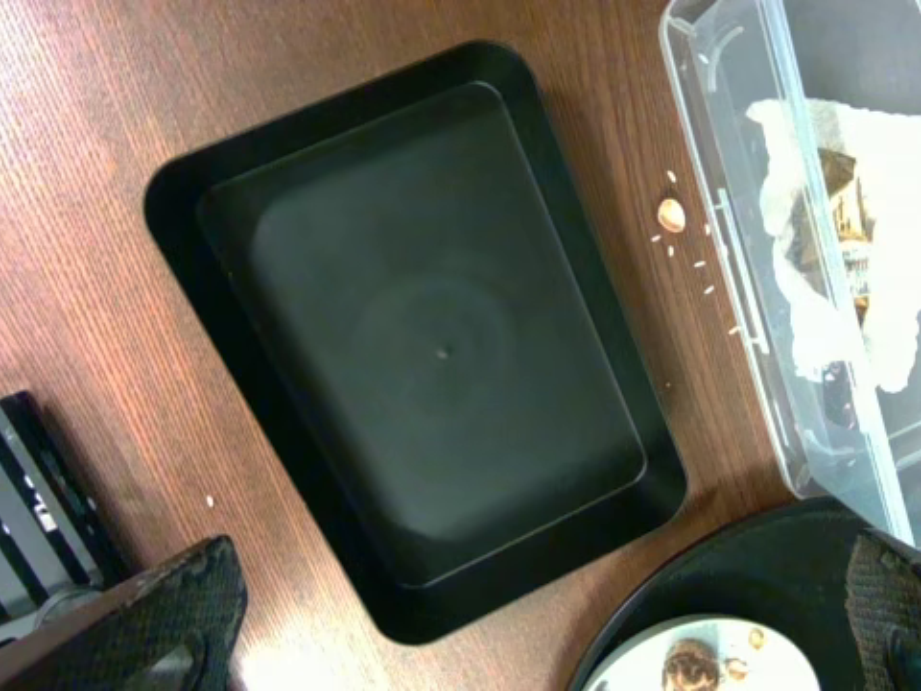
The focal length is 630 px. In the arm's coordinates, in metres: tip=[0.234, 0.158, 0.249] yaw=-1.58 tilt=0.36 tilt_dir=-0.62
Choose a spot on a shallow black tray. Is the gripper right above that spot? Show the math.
Shallow black tray: at (371, 231)
Spot straight below the gripper: (449, 334)
Gap right in the picture ≈ -0.041 m
Gap up in the picture ≈ 0.057 m
Picture right, in the arm's axes = (cos(yaw), sin(yaw)) = (cos(-1.58), sin(-1.58)) = (-0.009, -1.000)
Picture up, in the arm's axes = (-sin(yaw), cos(yaw)) = (1.000, -0.009)
Move = gap right × picture right + gap up × picture up = -0.041 × (-0.009, -1.000) + 0.057 × (1.000, -0.009) = (0.057, 0.040) m
Goal = tip + move = (0.234, 0.158) + (0.057, 0.040) = (0.291, 0.198) m
Distance to move = √(0.057² + 0.040²) = 0.070 m
Lined up (within 0.02 m)? 0.070 ≥ 0.02, so no
